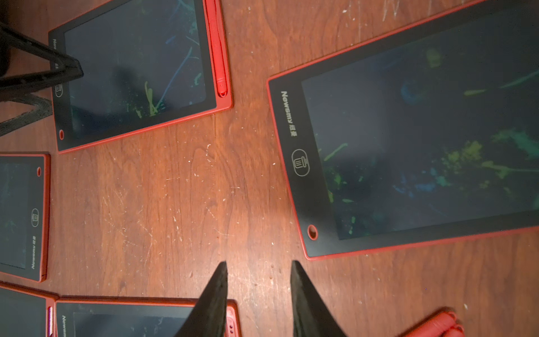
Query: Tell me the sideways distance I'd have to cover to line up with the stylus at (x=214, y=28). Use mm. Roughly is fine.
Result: 45 mm left, more or less.
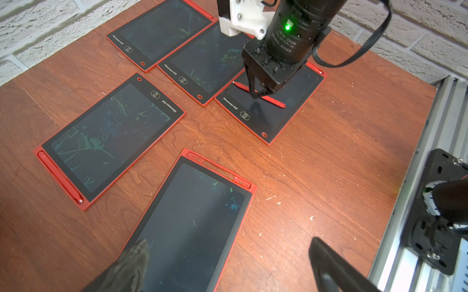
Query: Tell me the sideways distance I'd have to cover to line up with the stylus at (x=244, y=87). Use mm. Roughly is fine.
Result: 28 mm right, more or less.
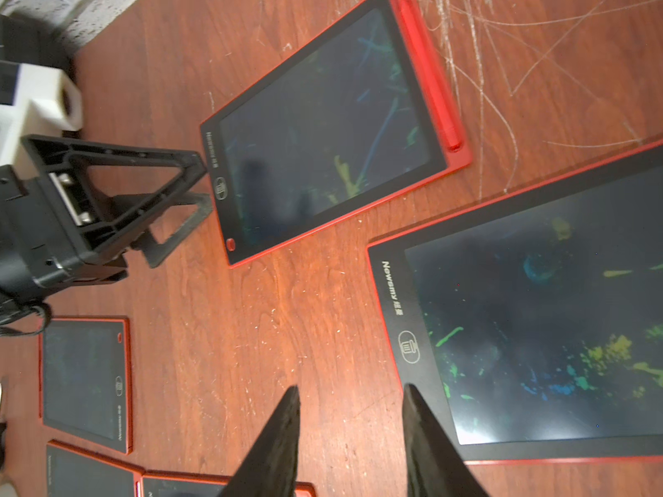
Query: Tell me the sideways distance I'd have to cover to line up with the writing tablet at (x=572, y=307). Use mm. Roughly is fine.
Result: 120 mm right, more or less.
